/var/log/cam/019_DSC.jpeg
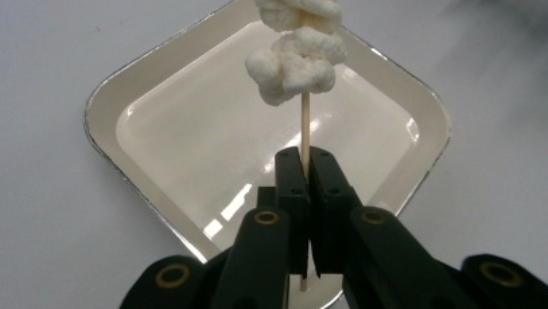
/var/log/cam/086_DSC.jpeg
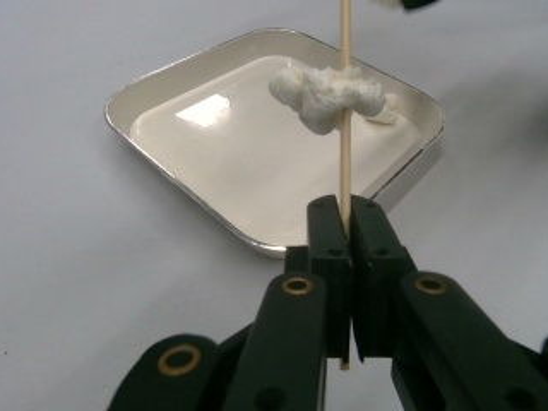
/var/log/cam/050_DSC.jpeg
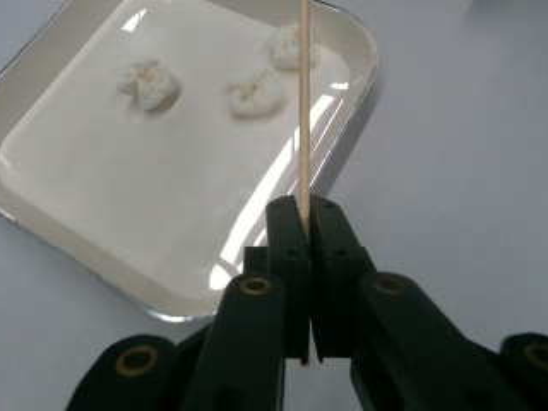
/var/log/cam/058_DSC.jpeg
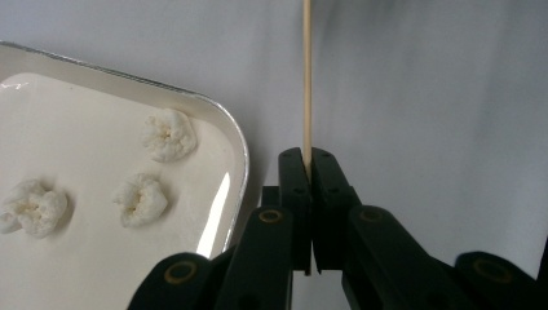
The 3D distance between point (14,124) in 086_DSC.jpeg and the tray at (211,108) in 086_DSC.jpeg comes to 110 mm.
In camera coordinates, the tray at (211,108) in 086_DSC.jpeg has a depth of 232 mm.
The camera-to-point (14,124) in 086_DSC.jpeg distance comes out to 221 mm.
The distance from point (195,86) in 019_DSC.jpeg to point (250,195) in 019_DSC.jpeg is 73 mm.
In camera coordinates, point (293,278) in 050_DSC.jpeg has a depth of 74 mm.
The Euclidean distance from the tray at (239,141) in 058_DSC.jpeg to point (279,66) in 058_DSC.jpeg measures 43 mm.
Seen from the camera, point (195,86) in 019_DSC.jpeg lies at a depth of 170 mm.
